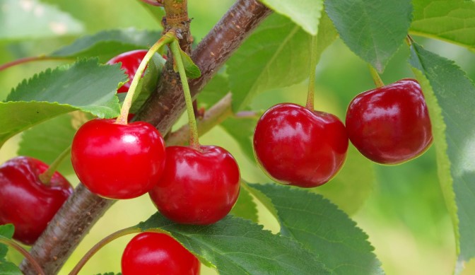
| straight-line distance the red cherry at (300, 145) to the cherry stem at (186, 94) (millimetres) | 28 |
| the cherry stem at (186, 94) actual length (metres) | 0.024 |
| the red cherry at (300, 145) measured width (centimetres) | 2.1 |
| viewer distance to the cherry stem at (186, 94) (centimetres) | 22.8 |
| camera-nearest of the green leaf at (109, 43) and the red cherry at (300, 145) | red cherry |
